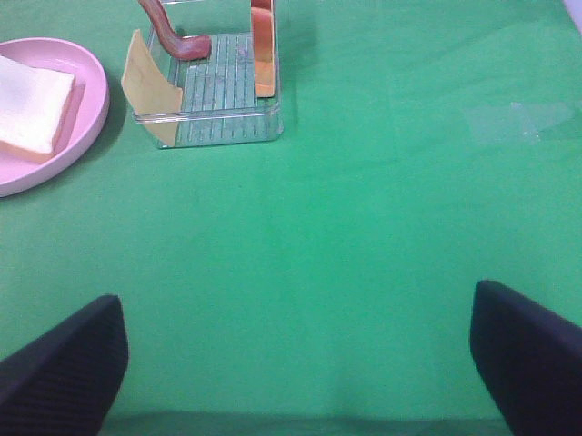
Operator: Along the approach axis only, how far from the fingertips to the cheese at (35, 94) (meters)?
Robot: roughly 0.365 meters
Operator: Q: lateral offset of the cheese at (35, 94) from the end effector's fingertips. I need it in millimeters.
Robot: 245 millimeters left
